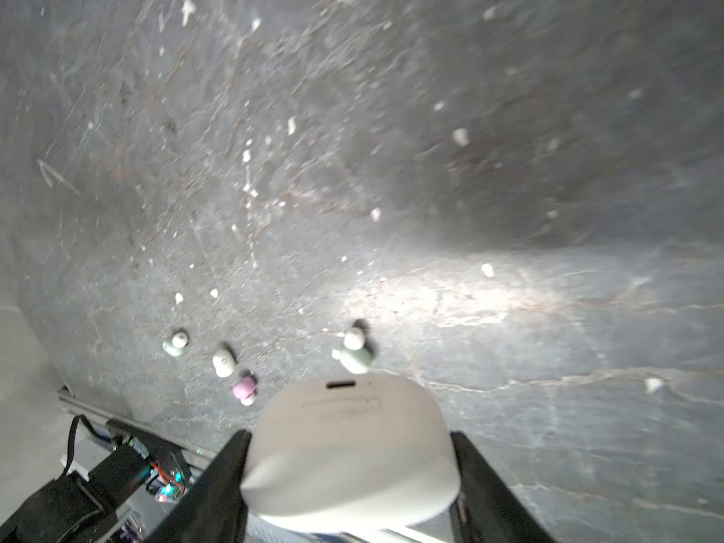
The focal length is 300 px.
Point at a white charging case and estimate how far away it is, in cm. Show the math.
Position in the image: (351, 460)
Endpoints: (246, 464), (451, 443)
Apparent span = √((451 − 246)² + (464 − 443)²) = 206 px
True span ≈ 5.3 cm
Depth = focal length × true span / apparent span = 300 × 5.3 / 206 = 7.7 cm
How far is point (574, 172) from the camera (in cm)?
11.4
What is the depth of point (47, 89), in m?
0.244
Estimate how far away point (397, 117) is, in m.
0.134
